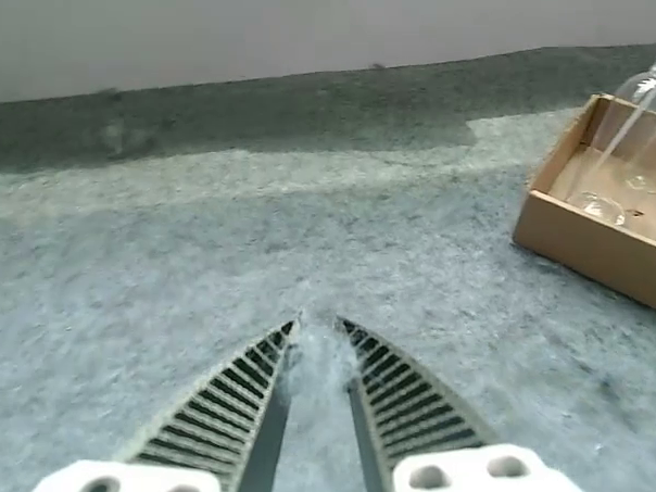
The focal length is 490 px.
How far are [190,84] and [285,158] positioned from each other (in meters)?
0.141

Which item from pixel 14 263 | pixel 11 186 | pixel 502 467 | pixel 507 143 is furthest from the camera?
pixel 507 143

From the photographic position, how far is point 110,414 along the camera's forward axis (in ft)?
0.766

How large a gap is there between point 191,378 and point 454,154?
0.838 feet

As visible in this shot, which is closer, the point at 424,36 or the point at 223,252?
the point at 223,252

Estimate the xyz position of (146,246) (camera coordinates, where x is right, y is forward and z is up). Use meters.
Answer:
(-0.115, 0.312, 0.000)

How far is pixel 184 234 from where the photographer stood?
31.9cm

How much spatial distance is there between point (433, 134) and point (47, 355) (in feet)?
1.025

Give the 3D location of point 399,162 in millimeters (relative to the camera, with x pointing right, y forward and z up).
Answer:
(54, 375, 64)

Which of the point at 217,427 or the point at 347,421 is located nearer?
the point at 217,427

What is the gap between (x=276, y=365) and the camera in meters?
0.115

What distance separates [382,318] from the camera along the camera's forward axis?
0.272 m

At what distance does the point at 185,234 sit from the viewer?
31.9 centimetres

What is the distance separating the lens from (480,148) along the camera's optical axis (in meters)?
0.390

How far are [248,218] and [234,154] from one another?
7.5cm

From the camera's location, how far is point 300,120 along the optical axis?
0.415m

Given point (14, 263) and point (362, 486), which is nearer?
point (362, 486)

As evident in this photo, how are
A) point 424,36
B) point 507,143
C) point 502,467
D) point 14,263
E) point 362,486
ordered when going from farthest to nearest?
point 424,36 → point 507,143 → point 14,263 → point 362,486 → point 502,467

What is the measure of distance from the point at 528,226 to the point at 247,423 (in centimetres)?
25.0

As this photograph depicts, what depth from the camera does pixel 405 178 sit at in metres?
0.361

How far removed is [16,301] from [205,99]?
237 mm

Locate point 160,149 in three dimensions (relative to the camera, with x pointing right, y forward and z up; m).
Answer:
(-0.131, 0.385, 0.075)

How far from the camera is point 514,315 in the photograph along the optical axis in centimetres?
27.4
